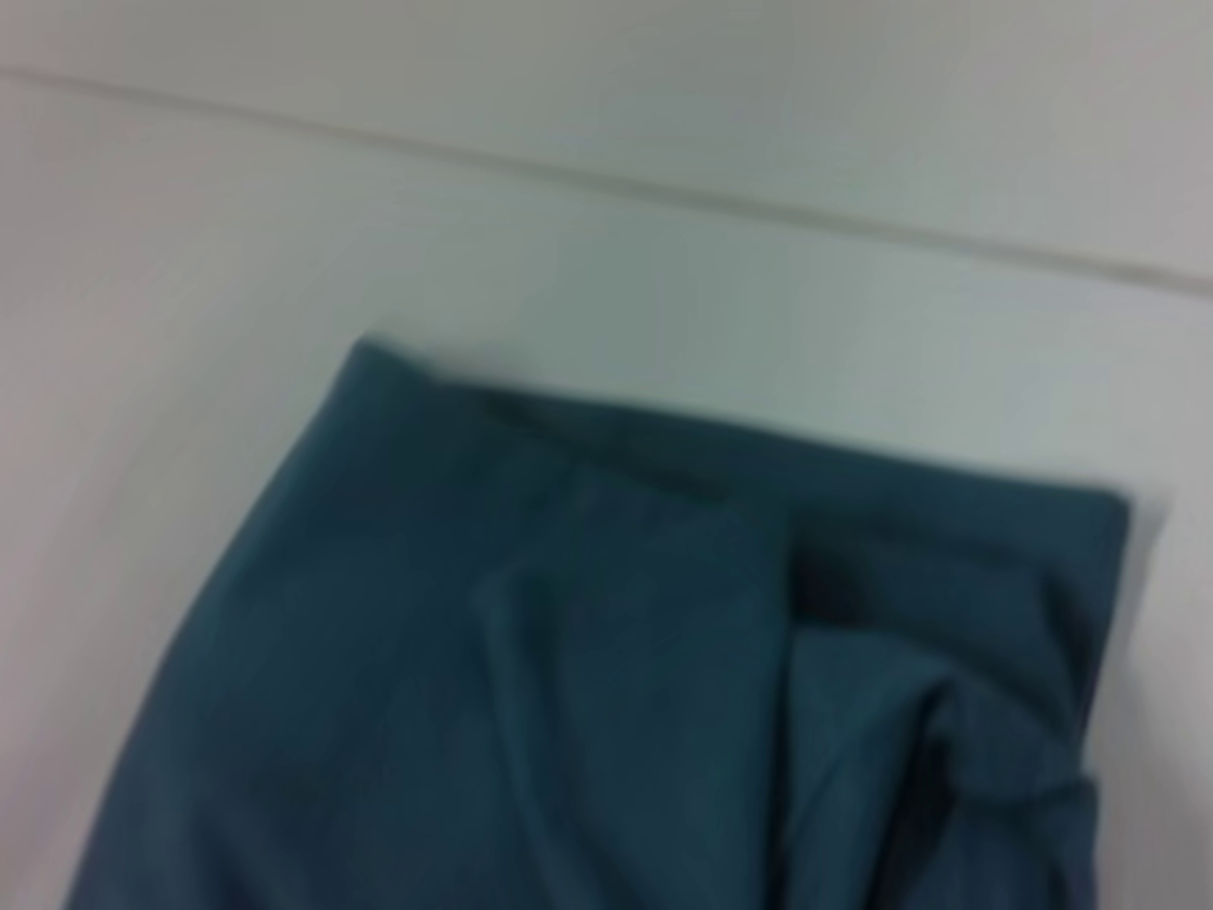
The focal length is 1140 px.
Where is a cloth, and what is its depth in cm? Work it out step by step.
Position in the image: (520, 649)
Edge pixels: (184, 626), (1107, 626)
Apparent size = 1107 - 184 = 923 px
True size ~ 28.2 cm
Depth = focal length * true size / apparent size = 1140 * 28.2 / 923 = 34.8 cm
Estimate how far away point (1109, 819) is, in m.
0.281
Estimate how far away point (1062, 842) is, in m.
0.280
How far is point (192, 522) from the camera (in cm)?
41.1
